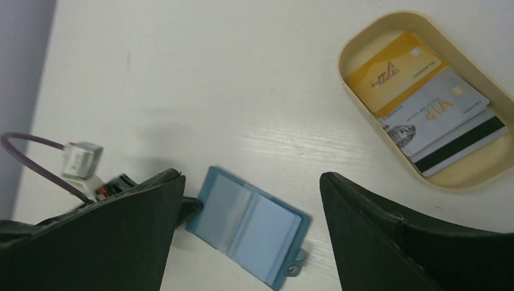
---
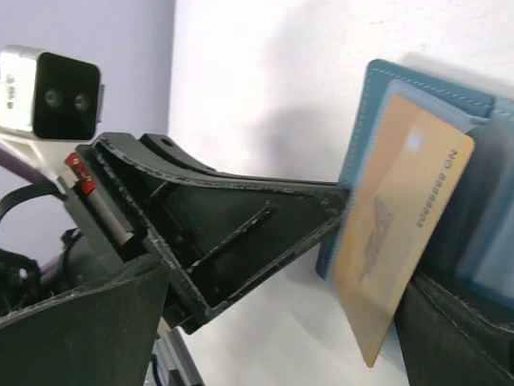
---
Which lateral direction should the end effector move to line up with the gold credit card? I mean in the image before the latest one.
right
